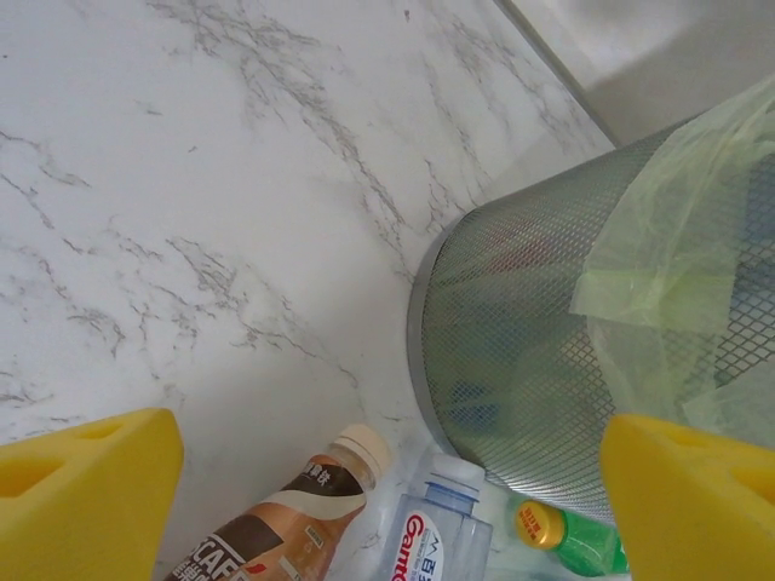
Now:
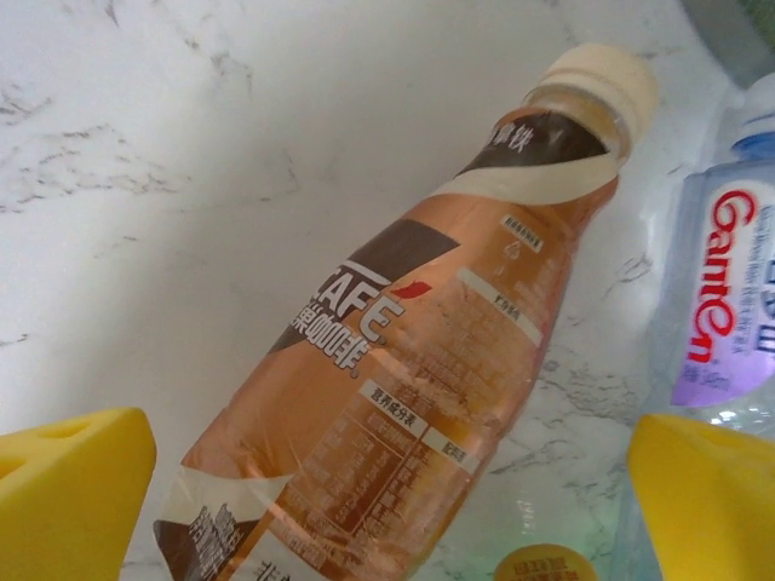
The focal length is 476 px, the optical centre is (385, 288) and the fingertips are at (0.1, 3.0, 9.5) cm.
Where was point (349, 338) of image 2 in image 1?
out of view
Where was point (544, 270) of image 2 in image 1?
[320, 558]
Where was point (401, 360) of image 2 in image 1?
out of view
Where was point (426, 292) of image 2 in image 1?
[263, 570]
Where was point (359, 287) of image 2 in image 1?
[227, 562]
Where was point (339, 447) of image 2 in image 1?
out of view
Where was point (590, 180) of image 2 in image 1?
[351, 507]
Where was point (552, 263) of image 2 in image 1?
[325, 554]
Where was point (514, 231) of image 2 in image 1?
[310, 536]
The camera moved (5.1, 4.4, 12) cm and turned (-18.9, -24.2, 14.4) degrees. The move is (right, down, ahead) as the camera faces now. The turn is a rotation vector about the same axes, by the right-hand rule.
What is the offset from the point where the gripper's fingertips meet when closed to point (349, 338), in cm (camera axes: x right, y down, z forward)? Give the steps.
In image 1: out of view, so can't triangulate
Depth ≈ 9.7 cm
Right of the camera = (x - centre x) * depth / focal length = (349 - 385) * 9.7 / 476 = -0.7 cm
Down from the camera = (y - centre y) * depth / focal length = (338 - 288) * 9.7 / 476 = 1.0 cm
Offset = (right, down, depth) - fingertips = (-0.7, 1.0, 9.7) - (0.1, 3.0, 9.5) = (-0.8, -2.0, 0.2) cm
If I closed now, would that point be between the fingertips? maybe
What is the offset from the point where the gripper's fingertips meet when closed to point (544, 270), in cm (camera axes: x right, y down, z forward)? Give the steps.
In image 1: (320, 558)
Lens distortion: small
Corrected for the turn = (320, 558) rotated by (18.9, 24.2, -14.4) degrees = (568, 368)
Parallax in y = 368 - 270 = 98 px
Pixels from centre = 368 - 288 = 80 px
Depth = (focal length * move down - pixels from centre * move ahead) / parallax = (476 * 4.4 - 80 * 12) / 98 = (2094.4 - 960) / 98 = 1134.4 / 98 = 11.6 cm
Right of the camera = (x - centre x) * depth / focal length = (544 - 385) * 11.6 / 476 = 3.9 cm
Down from the camera = (y - centre y) * depth / focal length = (270 - 288) * 11.6 / 476 = -0.4 cm
Offset = (right, down, depth) - fingertips = (3.9, -0.4, 11.6) - (0.1, 3.0, 9.5) = (3.8, -3.4, 2.1) cm
If I closed now, would that point be between the fingertips? no
